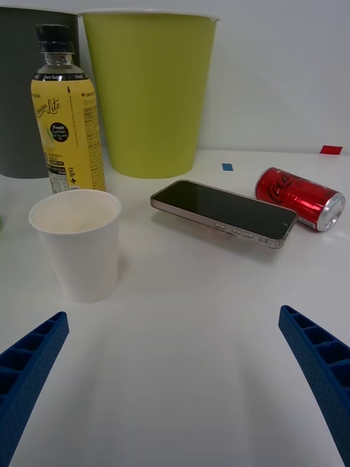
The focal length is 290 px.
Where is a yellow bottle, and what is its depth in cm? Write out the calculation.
Location: (65, 117)
Edge pixels: (35, 113), (96, 104)
Size in the image = sqrt((96 - 35)^2 + (113 - 104)^2) = 62 px
Actual size: about 6.2 cm
Distance from the camera = focal length * actual size / size in the image = 290 * 6.2 / 62 = 29.0 cm
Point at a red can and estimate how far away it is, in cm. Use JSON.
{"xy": [297, 198], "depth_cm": 36.1}
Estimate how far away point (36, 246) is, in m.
0.32
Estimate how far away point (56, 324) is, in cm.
13.3
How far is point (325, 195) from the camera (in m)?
0.34
